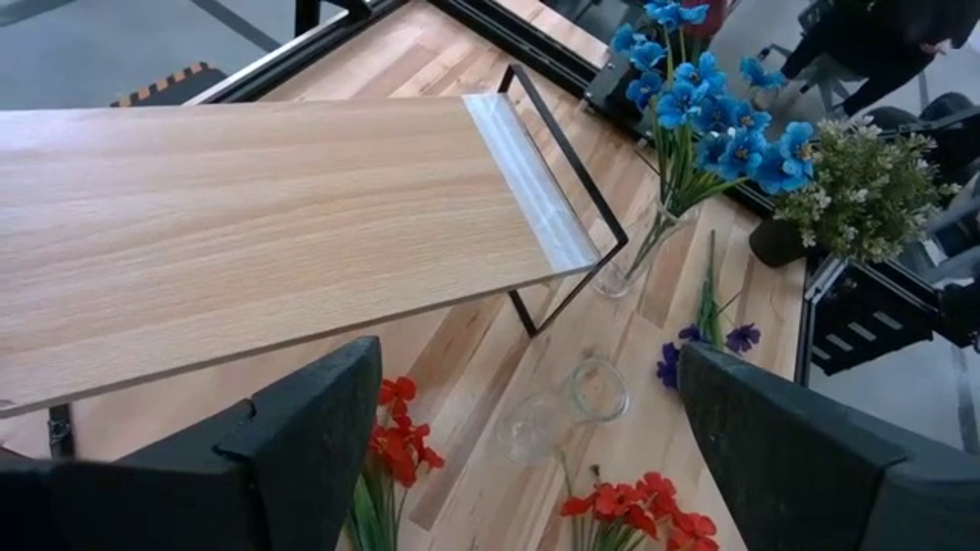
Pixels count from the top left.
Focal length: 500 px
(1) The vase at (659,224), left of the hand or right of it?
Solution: Right
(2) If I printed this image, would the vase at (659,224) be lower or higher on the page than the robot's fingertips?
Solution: Higher
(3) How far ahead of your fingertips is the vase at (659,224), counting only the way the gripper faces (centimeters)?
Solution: 39 cm
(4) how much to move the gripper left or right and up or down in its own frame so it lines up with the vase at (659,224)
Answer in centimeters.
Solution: 15 cm to the right, then 6 cm down
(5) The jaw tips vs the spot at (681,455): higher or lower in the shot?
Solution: Higher
